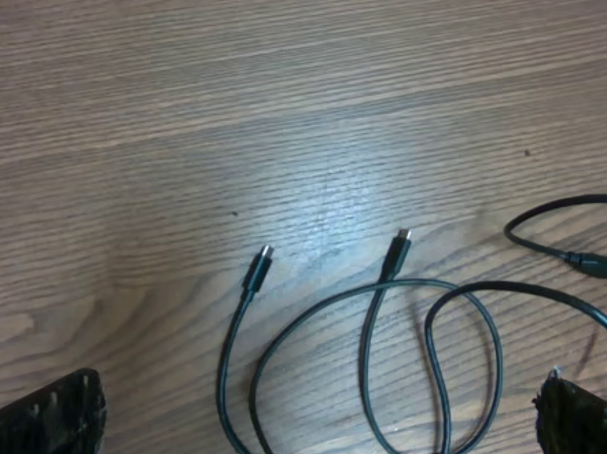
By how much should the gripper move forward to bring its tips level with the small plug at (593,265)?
19.5cm
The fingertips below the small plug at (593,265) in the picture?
yes
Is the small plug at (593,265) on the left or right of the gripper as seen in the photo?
right
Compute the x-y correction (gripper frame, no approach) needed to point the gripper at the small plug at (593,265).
right: 18.2cm; down: 7.8cm
